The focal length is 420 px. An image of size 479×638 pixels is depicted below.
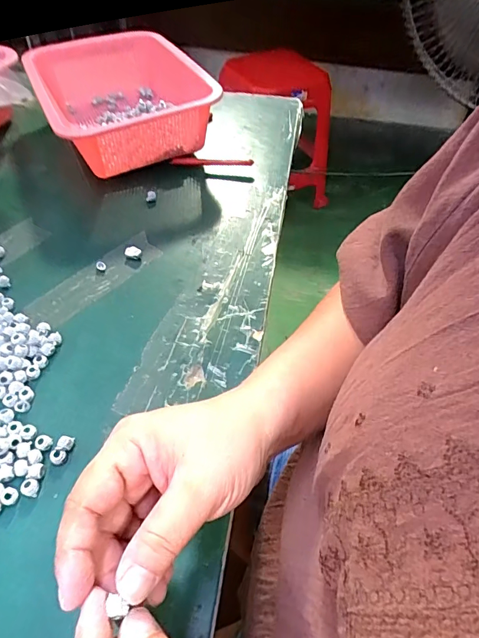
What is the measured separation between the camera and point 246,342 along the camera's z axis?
362mm

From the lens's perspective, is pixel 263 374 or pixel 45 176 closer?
pixel 263 374

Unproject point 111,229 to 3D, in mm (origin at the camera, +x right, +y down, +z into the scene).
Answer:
(-135, -95, 444)

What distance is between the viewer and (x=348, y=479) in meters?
0.182

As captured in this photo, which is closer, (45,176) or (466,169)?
(466,169)

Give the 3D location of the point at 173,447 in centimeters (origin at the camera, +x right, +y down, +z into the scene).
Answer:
(-3.2, 6.1, 20.0)

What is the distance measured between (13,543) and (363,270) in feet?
0.952

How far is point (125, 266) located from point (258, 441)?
0.257 m

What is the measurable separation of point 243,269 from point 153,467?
0.250m

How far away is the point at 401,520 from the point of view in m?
0.154

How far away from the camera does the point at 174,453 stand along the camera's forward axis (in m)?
0.200

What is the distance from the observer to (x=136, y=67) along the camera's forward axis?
574mm

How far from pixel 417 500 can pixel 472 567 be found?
25 millimetres

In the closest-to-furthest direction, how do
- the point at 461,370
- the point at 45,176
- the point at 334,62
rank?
1. the point at 461,370
2. the point at 45,176
3. the point at 334,62

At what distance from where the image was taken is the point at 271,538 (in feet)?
1.051

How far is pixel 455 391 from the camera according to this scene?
15.4 centimetres

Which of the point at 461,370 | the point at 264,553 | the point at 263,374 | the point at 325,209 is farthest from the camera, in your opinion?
the point at 325,209

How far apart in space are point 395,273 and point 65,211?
36.6 cm

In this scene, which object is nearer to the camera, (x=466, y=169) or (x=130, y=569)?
(x=130, y=569)

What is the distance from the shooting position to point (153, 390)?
1.086 ft

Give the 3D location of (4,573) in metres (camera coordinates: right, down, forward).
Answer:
(-0.143, 0.155, 0.255)

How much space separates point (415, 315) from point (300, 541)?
0.502 ft

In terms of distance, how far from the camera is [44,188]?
485 millimetres
